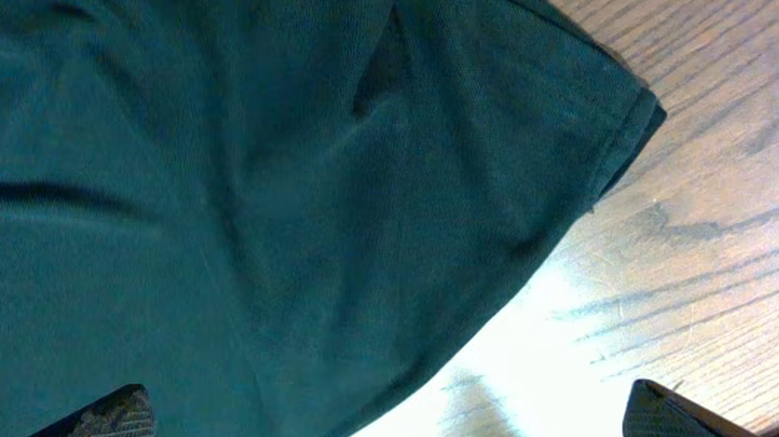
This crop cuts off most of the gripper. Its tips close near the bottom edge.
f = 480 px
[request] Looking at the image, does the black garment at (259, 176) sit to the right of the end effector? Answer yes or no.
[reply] no
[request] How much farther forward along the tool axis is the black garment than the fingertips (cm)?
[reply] approx. 10.9 centimetres
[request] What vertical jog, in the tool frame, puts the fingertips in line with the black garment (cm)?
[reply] 1.8 centimetres up
